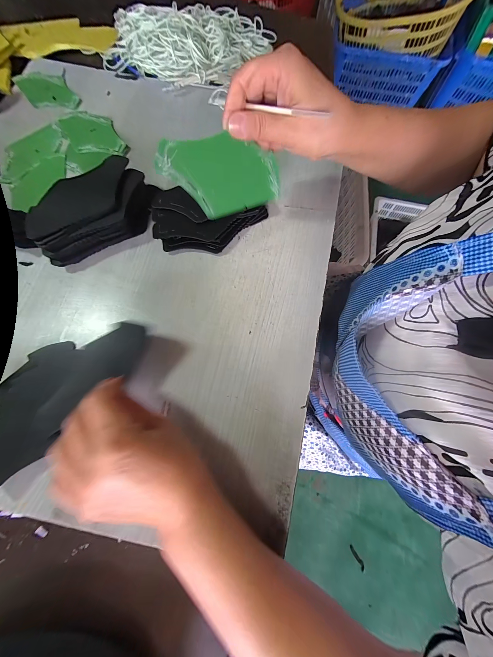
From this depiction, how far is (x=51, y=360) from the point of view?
242 mm

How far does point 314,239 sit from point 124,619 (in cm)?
44.4

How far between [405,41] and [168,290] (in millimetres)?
1822

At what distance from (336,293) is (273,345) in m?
0.251

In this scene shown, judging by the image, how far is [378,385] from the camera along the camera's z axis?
0.639ft

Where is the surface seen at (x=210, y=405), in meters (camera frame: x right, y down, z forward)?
(-0.040, 0.084, 0.236)

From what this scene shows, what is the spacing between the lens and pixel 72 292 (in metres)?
0.271

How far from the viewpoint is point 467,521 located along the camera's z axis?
142mm

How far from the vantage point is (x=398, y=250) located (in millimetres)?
216

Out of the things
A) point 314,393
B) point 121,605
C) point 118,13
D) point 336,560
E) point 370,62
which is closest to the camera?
point 121,605

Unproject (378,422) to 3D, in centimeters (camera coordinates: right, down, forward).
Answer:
(11.6, 8.2, 18.9)

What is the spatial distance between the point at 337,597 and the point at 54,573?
40.65 inches

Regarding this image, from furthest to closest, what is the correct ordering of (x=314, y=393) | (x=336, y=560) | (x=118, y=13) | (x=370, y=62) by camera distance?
(x=370, y=62) > (x=336, y=560) > (x=118, y=13) > (x=314, y=393)

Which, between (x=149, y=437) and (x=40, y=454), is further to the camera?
(x=40, y=454)

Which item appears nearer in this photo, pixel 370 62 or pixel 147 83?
pixel 147 83

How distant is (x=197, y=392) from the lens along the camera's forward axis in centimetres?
23.9

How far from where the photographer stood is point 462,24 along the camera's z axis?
1113 mm

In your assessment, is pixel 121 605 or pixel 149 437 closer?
pixel 149 437

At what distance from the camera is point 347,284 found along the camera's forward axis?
426mm

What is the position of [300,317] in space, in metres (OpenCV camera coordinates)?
(0.066, -0.014, 0.265)

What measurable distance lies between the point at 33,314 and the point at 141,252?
0.148 metres

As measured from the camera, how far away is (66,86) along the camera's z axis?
14.23 inches

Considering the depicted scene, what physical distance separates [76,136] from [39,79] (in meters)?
0.157
